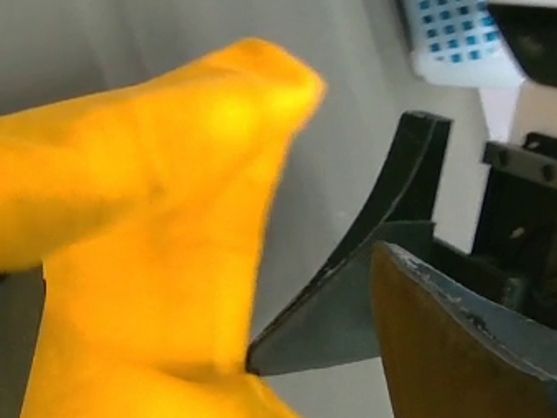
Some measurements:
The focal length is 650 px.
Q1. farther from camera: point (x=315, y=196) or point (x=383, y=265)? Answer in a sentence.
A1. My answer is point (x=315, y=196).

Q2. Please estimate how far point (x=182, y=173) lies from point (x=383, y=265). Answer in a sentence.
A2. That's roughly 52 mm.

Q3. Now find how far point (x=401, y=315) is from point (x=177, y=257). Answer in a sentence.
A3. They're about 83 mm apart.

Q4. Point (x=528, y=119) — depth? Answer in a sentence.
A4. The camera is 251 mm from point (x=528, y=119).

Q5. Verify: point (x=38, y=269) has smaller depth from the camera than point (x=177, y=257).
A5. yes

